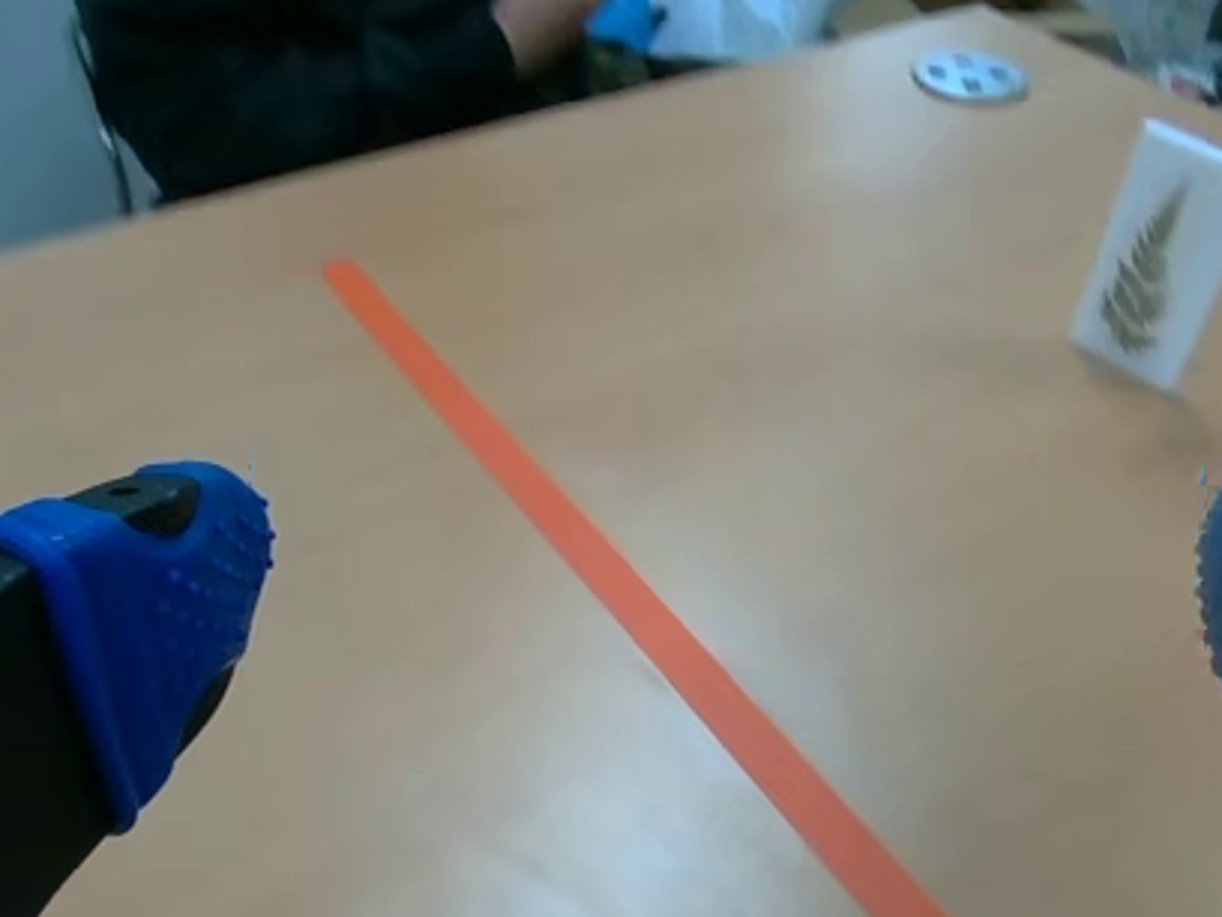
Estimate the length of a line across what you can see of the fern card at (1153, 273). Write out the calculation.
Actual size ≈ 11.2 cm
Edges: (1114, 364), (1210, 144)
Size in pixels = √((1210 - 1114)² + (364 - 144)²) = 240 px
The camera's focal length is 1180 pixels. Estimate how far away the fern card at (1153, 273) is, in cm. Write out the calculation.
Distance from the camera = focal length · actual size / size in pixels = 1180 · 11.2 / 240 = 55.1 cm
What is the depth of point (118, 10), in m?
0.806
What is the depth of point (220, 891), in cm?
35.0
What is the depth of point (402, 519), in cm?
46.9
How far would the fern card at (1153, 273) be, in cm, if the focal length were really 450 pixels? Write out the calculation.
Distance from the camera = focal length · actual size / size in pixels = 450 · 11.2 / 240 = 21.0 cm
